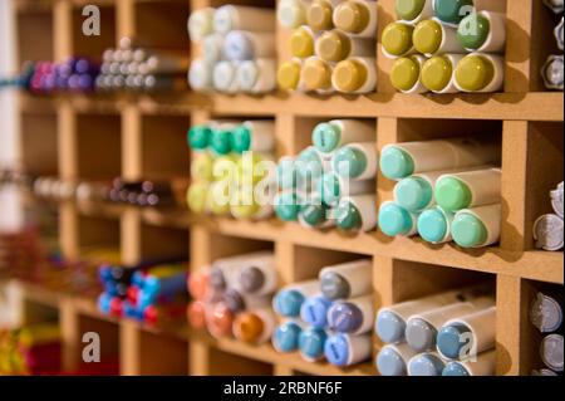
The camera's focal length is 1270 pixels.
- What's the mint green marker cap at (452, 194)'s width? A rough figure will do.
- about 16 mm
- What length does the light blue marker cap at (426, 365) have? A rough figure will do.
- about 15 mm
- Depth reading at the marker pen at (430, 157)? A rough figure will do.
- about 538 mm
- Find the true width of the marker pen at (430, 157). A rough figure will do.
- about 12 mm
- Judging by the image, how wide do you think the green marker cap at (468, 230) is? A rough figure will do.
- about 15 mm
